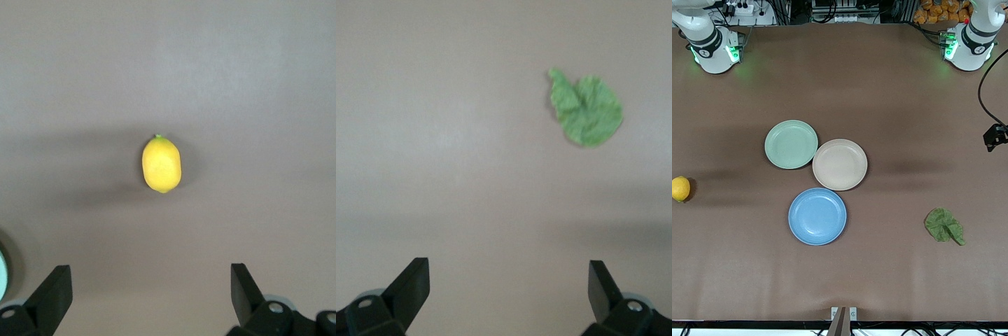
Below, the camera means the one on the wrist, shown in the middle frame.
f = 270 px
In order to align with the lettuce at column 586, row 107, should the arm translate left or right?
Right, that's it.
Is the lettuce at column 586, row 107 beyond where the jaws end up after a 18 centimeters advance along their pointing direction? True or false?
true
